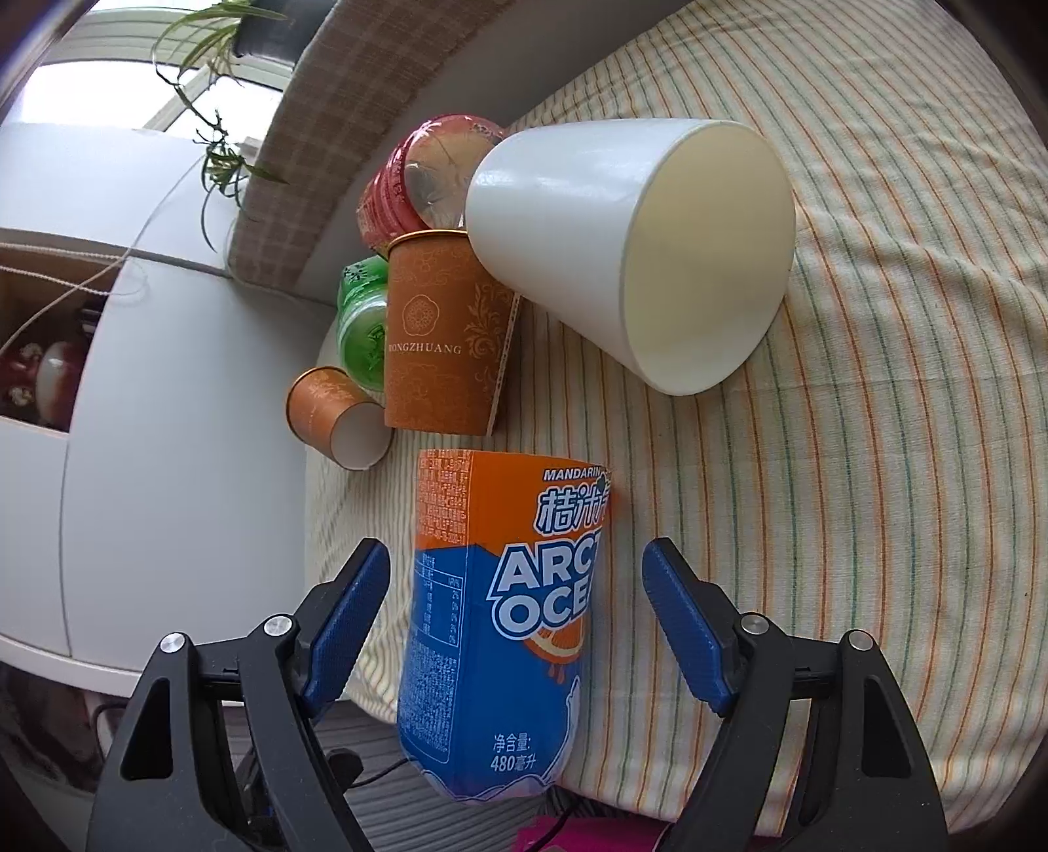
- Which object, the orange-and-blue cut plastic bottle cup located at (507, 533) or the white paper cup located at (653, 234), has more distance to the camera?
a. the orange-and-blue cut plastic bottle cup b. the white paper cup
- a
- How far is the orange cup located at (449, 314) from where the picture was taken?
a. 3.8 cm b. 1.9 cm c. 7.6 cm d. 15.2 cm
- d
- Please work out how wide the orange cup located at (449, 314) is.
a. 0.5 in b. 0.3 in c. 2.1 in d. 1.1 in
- c
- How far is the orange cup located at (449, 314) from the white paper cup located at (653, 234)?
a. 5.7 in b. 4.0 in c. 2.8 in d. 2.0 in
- b
